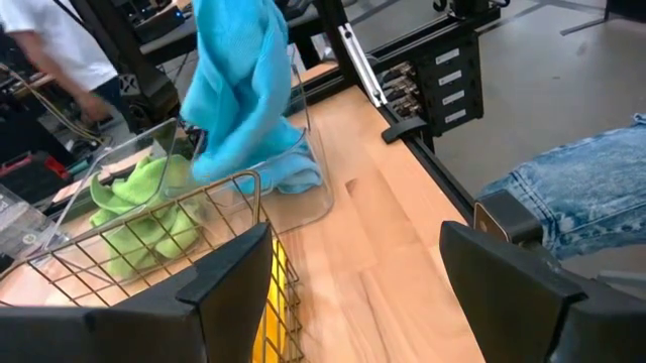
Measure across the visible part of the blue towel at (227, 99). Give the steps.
Actual span ≈ 12.2 cm
Edges: (181, 108), (289, 88)
Span in the image = √((289 - 181)² + (108 - 88)²) = 110 px
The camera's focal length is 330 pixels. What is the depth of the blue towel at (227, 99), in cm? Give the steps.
Distance = focal length · actual span / span in the image = 330 · 12.2 / 110 = 36.6 cm
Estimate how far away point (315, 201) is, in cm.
41.3
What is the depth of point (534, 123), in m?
1.467
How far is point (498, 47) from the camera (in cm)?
206.5
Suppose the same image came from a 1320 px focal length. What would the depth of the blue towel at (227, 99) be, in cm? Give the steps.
Distance = focal length · actual span / span in the image = 1320 · 12.2 / 110 = 146.4 cm
